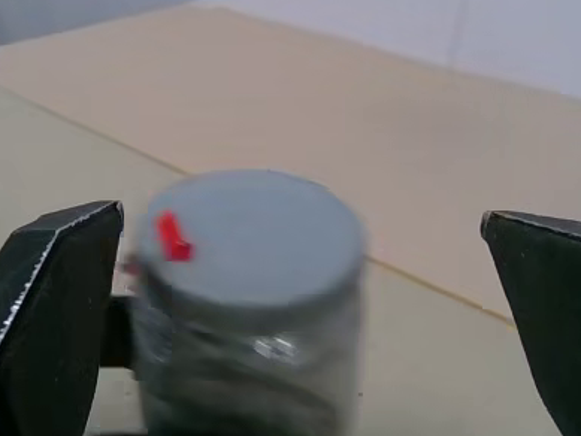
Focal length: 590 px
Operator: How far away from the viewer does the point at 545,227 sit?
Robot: Maybe 8.6 cm.
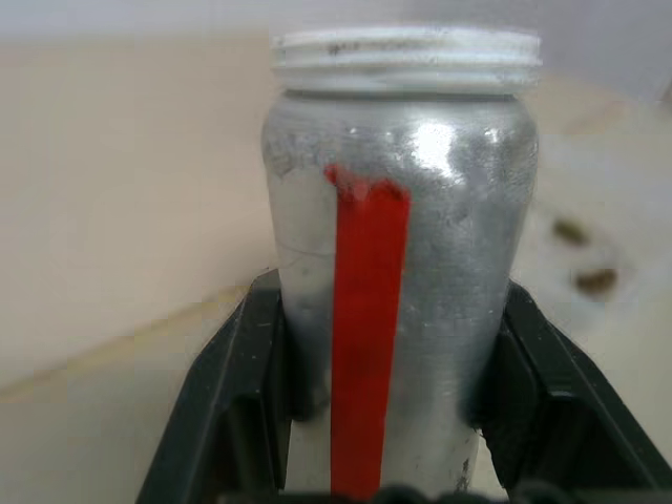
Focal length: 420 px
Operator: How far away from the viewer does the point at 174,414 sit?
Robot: Maybe 5.9 cm.
